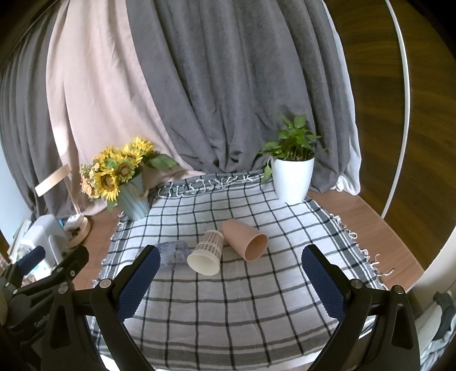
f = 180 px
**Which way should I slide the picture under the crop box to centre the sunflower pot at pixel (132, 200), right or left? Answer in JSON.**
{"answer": "right"}

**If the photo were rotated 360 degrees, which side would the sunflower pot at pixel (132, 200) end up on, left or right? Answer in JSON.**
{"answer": "left"}

